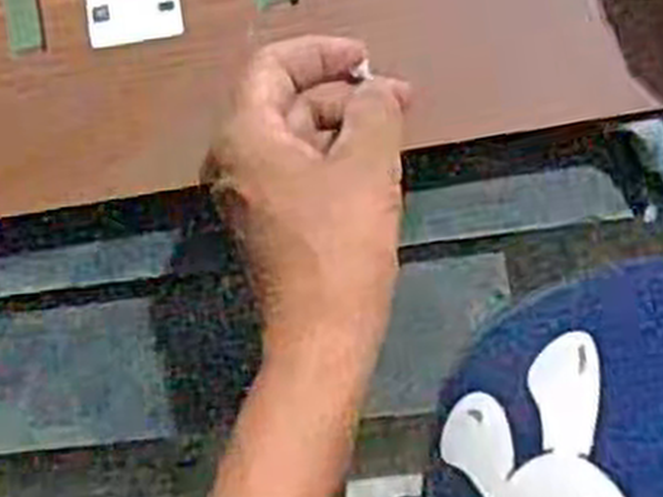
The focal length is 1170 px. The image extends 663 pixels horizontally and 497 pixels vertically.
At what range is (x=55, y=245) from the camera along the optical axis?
1.700 ft

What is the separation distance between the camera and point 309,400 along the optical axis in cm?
37.3

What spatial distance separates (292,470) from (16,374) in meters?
0.226

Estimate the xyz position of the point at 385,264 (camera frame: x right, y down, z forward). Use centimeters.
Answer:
(1.7, 0.5, 39.1)

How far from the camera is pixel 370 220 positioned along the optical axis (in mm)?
393

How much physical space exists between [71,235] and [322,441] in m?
0.198

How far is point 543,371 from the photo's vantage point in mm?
257

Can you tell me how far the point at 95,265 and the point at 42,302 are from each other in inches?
1.30

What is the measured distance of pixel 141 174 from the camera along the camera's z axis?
517mm

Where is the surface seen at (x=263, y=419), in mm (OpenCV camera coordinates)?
(-22, 53, 371)

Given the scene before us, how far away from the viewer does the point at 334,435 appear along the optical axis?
373 millimetres

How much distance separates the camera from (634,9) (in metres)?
0.458

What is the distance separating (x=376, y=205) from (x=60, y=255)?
186mm

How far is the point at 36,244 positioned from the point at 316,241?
182 mm

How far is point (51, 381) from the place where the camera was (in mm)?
544

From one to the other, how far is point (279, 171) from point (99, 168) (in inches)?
5.73

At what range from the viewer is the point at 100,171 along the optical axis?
514 mm

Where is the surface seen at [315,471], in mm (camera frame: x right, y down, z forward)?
(-5, 69, 367)
